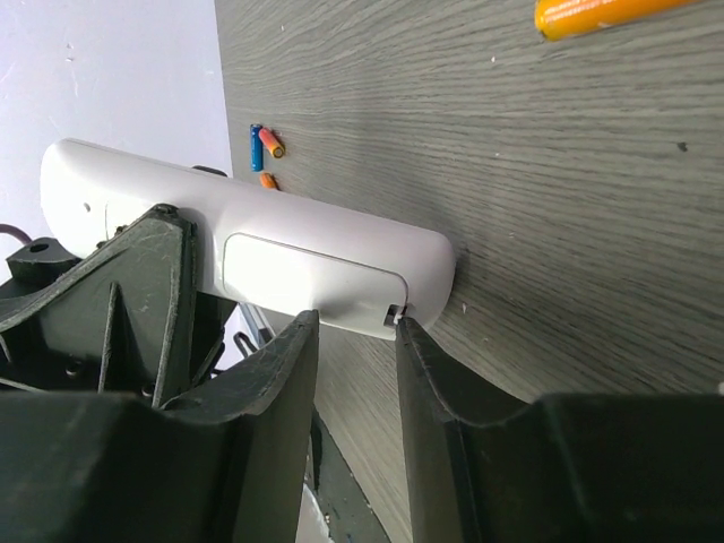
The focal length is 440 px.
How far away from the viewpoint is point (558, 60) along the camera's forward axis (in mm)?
102

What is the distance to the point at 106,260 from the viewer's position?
141 mm

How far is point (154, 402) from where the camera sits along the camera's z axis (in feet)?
0.499

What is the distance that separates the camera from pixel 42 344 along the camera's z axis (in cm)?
16.4

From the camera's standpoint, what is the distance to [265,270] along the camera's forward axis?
0.141 meters

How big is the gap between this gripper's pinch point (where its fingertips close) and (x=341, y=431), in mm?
189

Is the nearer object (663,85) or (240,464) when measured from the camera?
(240,464)

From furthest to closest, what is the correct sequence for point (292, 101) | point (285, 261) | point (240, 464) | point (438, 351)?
point (292, 101)
point (285, 261)
point (438, 351)
point (240, 464)

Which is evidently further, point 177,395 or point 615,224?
point 177,395

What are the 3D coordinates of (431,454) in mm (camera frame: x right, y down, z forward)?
(10, 28, 68)

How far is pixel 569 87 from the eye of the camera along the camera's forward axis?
10.0cm

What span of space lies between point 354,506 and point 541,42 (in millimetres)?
298

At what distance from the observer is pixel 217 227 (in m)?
0.138

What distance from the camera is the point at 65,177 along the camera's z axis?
140 mm

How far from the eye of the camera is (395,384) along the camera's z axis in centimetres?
21.5

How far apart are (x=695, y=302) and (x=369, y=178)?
14.5cm

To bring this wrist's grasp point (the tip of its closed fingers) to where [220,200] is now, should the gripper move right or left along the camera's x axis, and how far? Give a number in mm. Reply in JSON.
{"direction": "left", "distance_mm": 42}

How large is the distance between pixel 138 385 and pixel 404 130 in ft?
0.454

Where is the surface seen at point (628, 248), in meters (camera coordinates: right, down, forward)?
(0.056, -0.005, 0.093)

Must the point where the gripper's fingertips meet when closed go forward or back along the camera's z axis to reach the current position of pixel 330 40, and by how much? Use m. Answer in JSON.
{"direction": "forward", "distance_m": 0.072}

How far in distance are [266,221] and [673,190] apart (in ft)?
0.345

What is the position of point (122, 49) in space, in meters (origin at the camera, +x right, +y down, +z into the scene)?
(-0.293, -0.270, 0.533)

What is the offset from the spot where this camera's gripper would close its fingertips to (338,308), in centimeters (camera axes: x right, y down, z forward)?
(-0.5, -0.6, -0.5)

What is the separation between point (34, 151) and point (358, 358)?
0.523 meters

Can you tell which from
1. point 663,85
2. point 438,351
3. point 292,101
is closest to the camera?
point 663,85

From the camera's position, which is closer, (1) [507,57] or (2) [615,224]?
(2) [615,224]

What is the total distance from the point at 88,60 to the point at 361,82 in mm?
492
